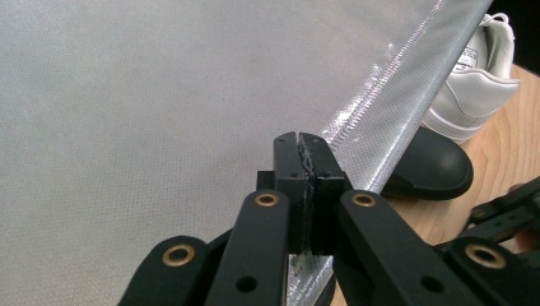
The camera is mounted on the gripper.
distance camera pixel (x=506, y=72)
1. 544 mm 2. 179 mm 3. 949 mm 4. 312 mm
4
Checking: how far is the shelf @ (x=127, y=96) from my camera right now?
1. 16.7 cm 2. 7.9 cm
1
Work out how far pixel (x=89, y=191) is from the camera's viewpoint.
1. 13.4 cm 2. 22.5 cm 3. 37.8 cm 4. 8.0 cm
1
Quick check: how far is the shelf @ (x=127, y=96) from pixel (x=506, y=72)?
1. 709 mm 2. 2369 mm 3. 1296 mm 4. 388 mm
4
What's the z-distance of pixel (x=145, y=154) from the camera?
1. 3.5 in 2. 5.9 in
2
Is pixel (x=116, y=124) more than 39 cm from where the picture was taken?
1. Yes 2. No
2
